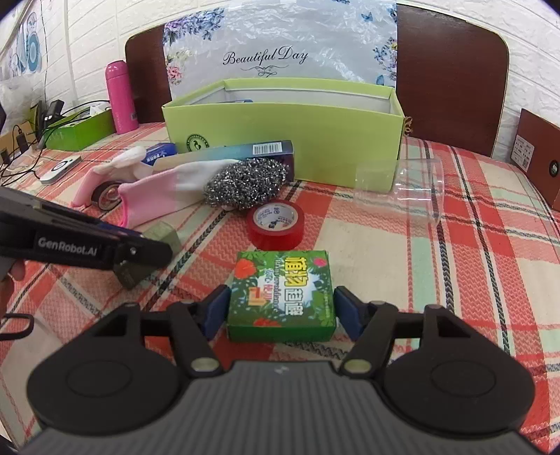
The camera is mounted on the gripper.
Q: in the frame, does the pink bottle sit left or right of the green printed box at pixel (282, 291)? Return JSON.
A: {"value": "left"}
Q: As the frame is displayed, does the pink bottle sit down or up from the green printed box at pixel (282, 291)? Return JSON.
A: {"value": "up"}
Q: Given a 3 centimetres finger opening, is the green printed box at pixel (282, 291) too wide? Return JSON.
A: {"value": true}
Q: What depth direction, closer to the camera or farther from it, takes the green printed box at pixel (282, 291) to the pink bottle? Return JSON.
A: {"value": "farther"}
